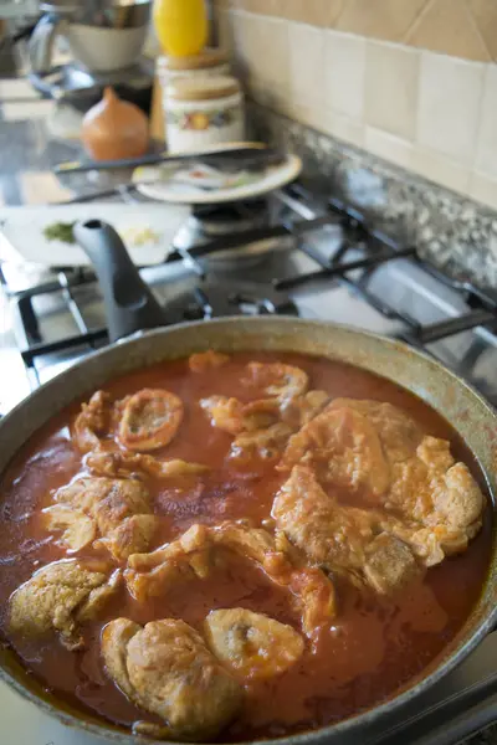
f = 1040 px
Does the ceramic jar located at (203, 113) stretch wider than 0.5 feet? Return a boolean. False
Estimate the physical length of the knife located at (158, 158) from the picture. End to end, the knife located at (158, 158) spans about 1.0 feet.
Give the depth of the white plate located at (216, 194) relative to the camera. From the lens, the white plate located at (216, 194) is about 4.3 feet away.
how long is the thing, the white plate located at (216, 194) The longest measurement of the white plate located at (216, 194) is around 0.7 feet.
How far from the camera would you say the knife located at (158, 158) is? Measured from the camera, the knife located at (158, 158) is 4.5 feet away.
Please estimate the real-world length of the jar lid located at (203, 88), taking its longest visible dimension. The maximum extent of the jar lid located at (203, 88) is roughly 0.3 feet.
